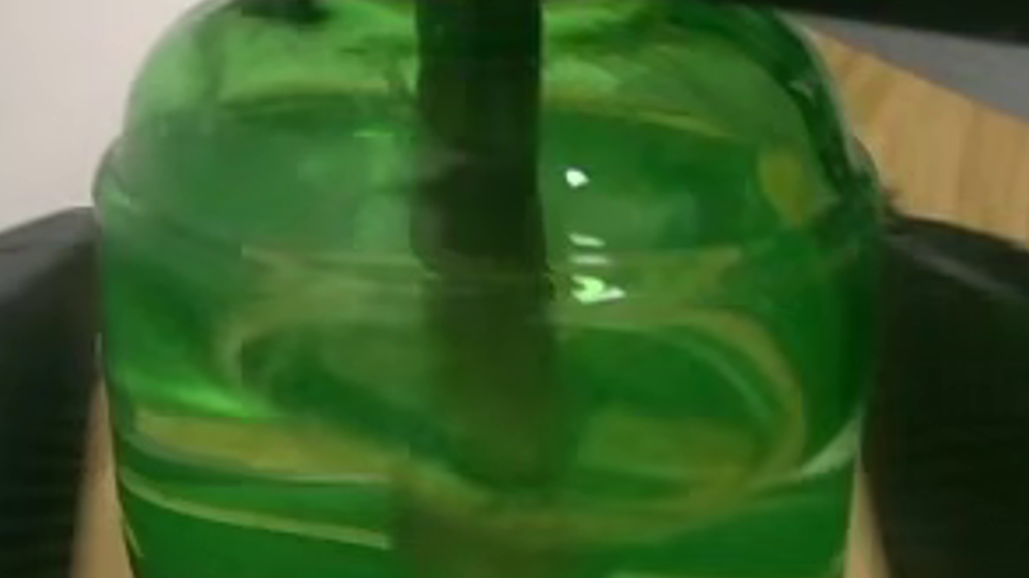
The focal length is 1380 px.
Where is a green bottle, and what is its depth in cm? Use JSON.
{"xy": [488, 285], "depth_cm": 7.0}
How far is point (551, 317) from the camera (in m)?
0.070
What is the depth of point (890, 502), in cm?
8.1
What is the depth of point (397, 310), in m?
0.071
